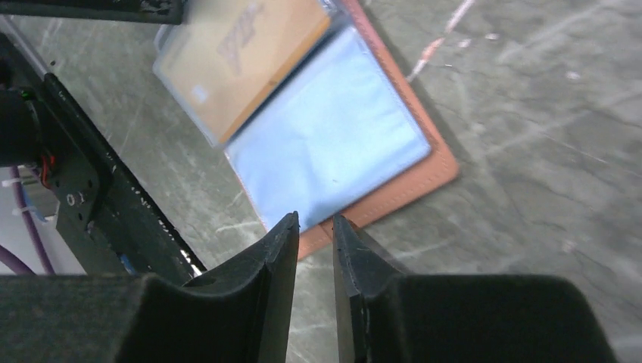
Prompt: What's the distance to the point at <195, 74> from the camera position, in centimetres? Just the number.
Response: 16.2

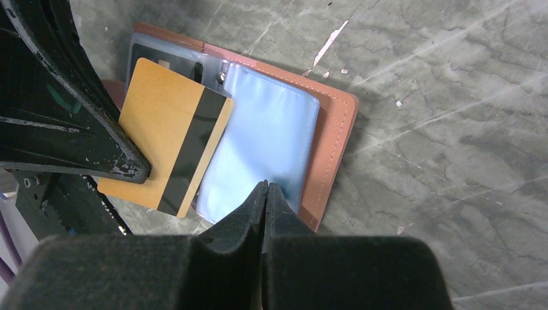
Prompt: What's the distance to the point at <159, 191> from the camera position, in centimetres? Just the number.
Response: 17.0

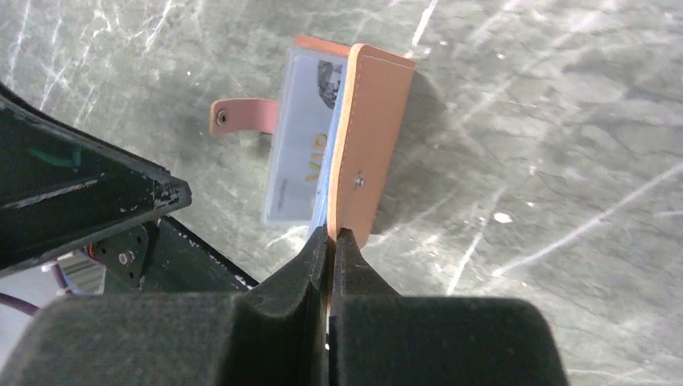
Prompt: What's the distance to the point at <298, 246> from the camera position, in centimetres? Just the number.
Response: 24.4

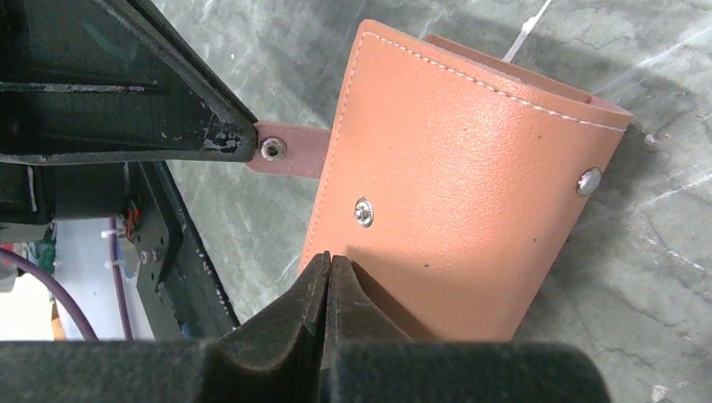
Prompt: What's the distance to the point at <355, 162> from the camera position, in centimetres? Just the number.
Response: 14.1

